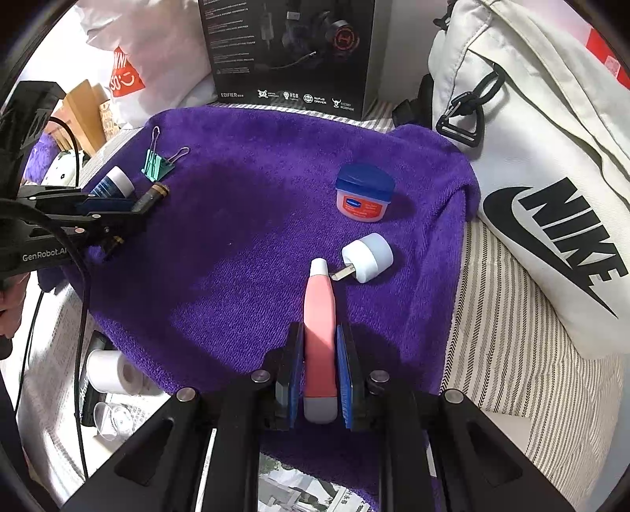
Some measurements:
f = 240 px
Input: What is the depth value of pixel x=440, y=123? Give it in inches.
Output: ~4.8 inches.
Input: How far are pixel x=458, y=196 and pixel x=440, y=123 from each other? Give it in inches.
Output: ~2.0 inches.
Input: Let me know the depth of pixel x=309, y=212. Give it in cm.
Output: ~16.5 centimeters.
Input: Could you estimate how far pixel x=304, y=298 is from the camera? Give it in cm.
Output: ~13.7 centimeters.
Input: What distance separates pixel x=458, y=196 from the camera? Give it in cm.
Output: ~13.5 centimeters.
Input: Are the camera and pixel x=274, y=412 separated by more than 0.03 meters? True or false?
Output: True.
